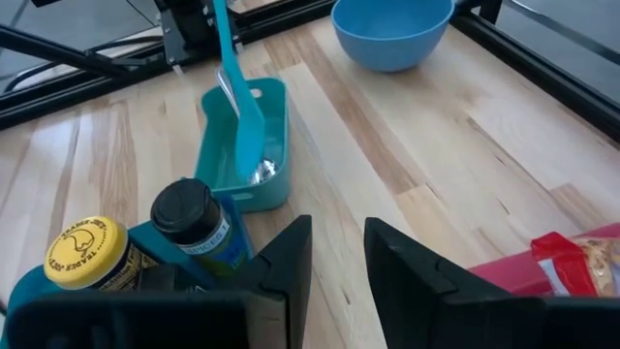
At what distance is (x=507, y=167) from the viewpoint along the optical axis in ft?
1.035

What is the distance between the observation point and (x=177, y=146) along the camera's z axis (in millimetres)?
412

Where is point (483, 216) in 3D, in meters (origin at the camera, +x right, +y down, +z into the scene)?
(0.161, 0.038, 0.289)

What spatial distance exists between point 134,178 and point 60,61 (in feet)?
0.764

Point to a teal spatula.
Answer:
(250, 126)

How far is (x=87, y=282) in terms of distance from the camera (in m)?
0.199

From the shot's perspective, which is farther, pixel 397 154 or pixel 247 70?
pixel 247 70

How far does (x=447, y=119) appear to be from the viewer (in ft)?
1.196

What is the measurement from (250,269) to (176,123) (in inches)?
16.64

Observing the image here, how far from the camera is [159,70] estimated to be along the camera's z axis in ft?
1.692

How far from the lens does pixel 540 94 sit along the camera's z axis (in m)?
0.364

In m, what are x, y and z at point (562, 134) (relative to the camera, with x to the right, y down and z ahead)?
(0.265, -0.043, 0.328)

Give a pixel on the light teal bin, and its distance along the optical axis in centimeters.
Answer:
(215, 107), 37.8 centimeters

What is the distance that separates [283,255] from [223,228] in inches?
6.85

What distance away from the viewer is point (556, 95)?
0.354 m

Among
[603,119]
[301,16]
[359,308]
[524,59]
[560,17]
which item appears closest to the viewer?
[359,308]

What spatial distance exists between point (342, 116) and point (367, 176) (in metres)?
0.098

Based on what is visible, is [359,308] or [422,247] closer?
[422,247]

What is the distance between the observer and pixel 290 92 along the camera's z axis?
0.440 m
